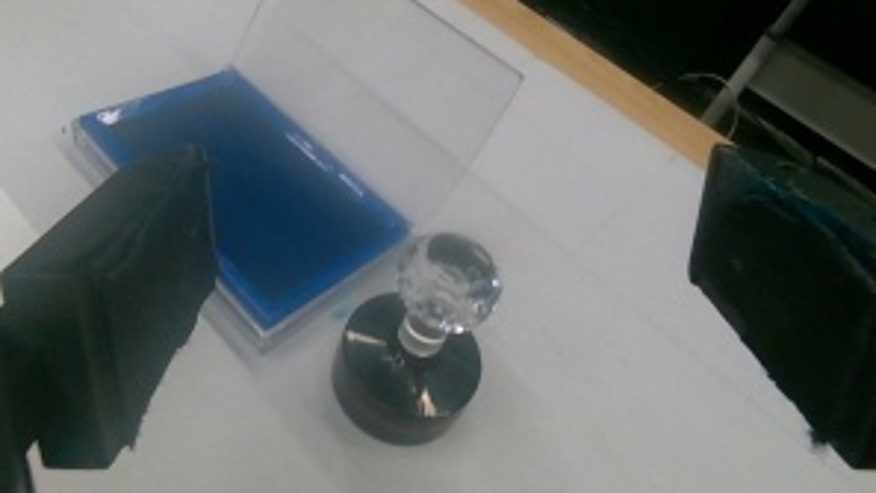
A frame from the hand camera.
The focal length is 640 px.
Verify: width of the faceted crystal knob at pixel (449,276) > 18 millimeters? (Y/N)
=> Y.
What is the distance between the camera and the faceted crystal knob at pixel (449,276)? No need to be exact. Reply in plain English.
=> The faceted crystal knob at pixel (449,276) appears at a camera distance of 199 millimeters.
